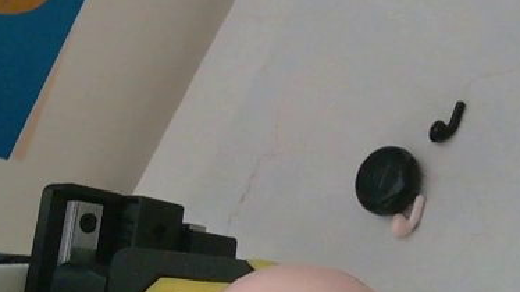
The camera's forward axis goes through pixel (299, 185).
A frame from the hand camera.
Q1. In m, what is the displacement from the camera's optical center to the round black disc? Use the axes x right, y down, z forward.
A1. (0.060, -0.002, 0.367)

